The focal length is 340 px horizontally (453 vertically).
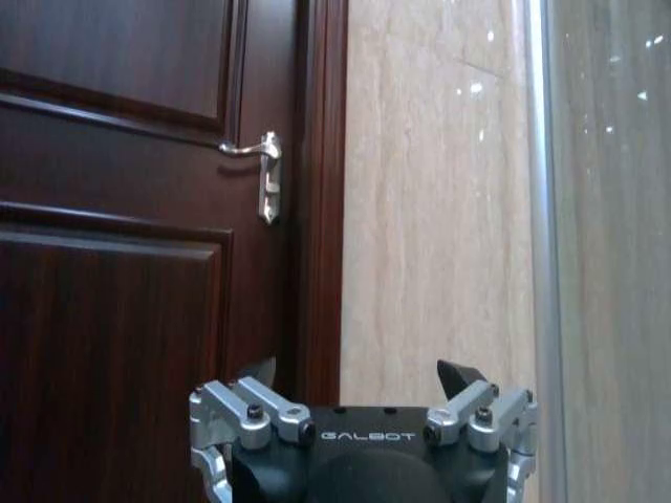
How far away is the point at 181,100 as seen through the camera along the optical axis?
0.63 m

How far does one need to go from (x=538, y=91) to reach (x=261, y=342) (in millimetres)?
762

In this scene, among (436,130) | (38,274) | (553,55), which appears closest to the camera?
(38,274)

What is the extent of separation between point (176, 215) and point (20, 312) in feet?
0.81

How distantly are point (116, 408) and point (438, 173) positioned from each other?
2.189 feet

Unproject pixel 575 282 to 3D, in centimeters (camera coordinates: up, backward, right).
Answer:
(-5.0, -80.8, 55.0)

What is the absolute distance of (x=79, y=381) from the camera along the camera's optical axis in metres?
0.54

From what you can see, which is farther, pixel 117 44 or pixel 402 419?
pixel 117 44

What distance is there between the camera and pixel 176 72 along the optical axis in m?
0.64

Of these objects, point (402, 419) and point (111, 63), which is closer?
point (402, 419)

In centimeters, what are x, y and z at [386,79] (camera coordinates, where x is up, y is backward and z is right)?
(26.3, -68.7, 8.9)

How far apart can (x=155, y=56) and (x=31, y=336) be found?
40.5cm

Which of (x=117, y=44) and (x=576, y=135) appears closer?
(x=117, y=44)

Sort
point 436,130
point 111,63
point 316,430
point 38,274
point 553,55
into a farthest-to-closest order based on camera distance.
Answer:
point 553,55, point 436,130, point 111,63, point 38,274, point 316,430

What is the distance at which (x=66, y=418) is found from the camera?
532mm

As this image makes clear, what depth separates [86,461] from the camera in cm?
53.7

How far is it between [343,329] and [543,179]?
1.782ft

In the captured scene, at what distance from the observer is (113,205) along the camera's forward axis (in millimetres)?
578

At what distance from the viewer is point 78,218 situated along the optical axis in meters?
0.56

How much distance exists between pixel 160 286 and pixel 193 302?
57mm

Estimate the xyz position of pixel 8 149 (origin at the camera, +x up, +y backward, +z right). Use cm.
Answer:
(12.2, -53.3, -51.8)

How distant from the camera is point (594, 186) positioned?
885mm

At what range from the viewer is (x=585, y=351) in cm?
79.3
